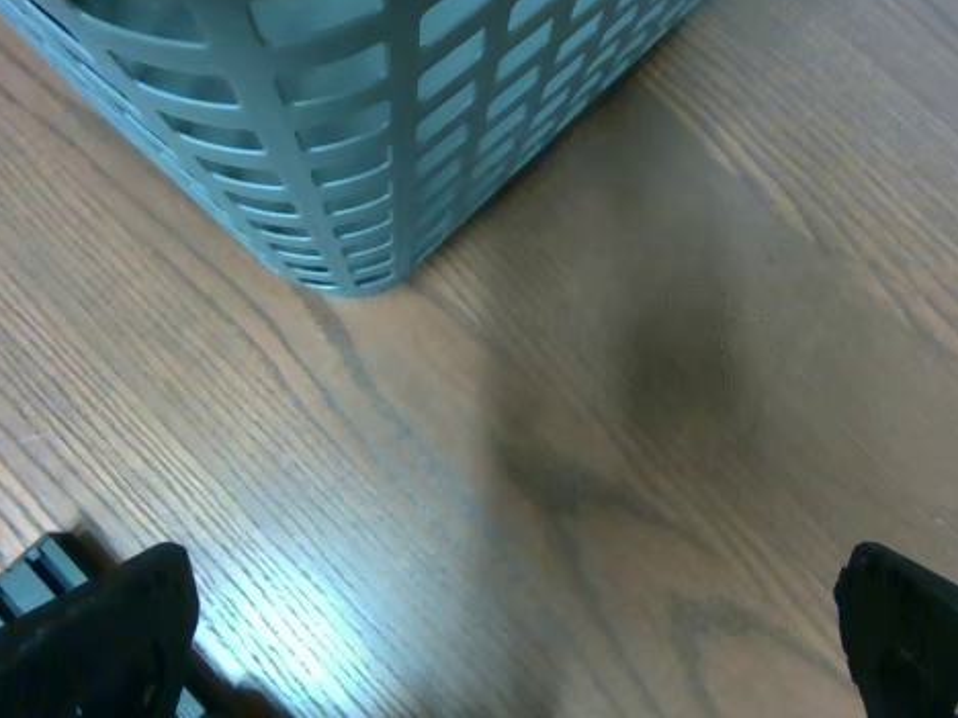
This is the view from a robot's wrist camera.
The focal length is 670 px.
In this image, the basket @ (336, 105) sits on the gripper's left.
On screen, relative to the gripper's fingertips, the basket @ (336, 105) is higher.
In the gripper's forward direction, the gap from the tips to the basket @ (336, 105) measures 0.107 m.
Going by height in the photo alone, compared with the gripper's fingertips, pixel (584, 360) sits higher.
